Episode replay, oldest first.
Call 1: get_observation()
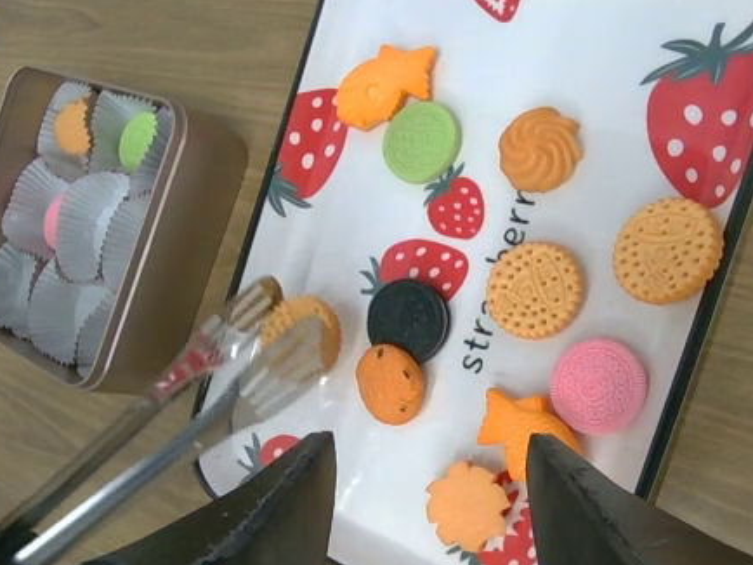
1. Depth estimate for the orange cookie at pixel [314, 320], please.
I'd estimate 366 mm.
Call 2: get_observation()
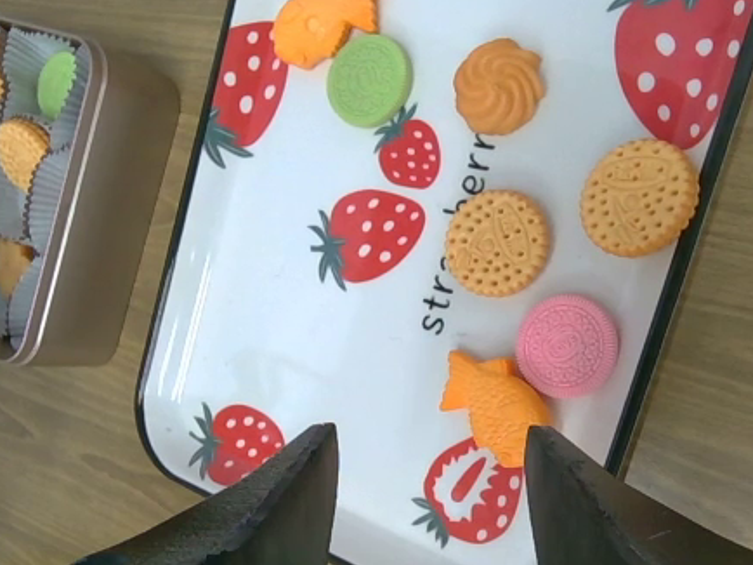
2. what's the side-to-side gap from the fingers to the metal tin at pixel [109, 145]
Approximately 170 mm to the left.
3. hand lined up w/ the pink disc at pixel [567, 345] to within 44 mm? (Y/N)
N
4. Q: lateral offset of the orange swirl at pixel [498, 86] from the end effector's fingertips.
My estimate is 32 mm to the right.
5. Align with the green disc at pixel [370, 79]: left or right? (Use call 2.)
Left for the green disc at pixel [370, 79].
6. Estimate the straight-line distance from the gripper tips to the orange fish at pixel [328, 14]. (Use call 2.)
269 mm, roughly.
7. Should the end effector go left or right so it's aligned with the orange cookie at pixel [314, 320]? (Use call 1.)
I'm going with left.
